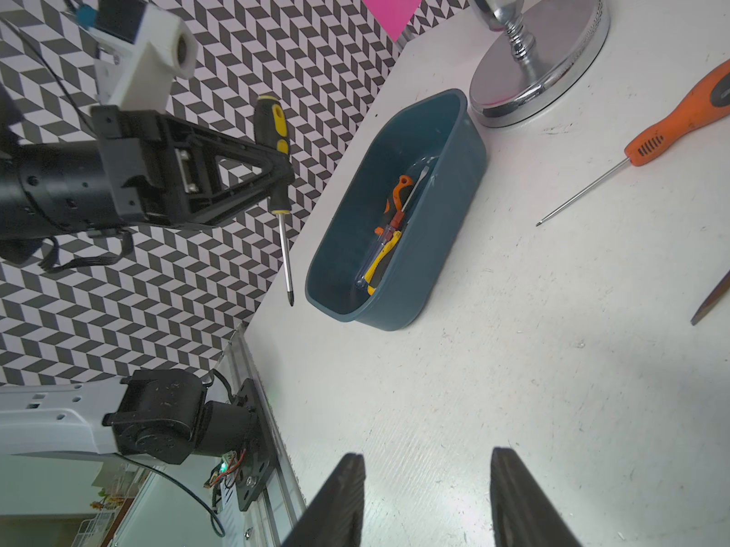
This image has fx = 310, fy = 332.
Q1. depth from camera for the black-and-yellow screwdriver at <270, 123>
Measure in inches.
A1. 11 in.

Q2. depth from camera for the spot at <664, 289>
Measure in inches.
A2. 6 in.

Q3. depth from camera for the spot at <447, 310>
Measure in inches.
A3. 10 in.

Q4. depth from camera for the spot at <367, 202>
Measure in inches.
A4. 15 in.

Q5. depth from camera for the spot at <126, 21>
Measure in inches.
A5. 9 in.

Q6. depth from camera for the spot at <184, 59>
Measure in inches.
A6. 11 in.

